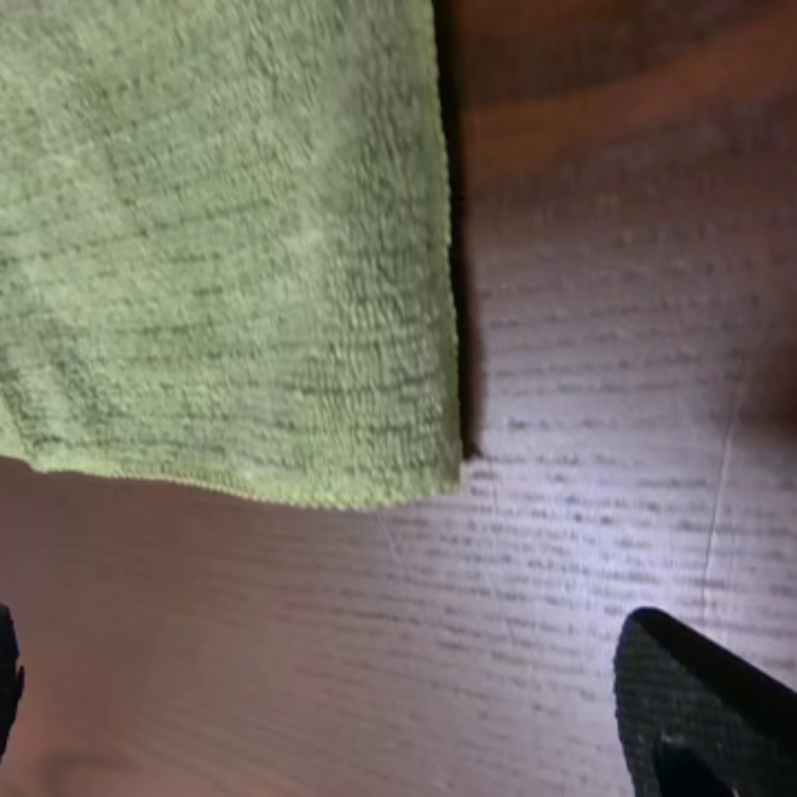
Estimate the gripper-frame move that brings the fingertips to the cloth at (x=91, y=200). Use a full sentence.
In the end effector's own frame, reaching the cloth at (x=91, y=200) takes a move of 5.2 cm to the left, 4.3 cm up and 10.2 cm forward.
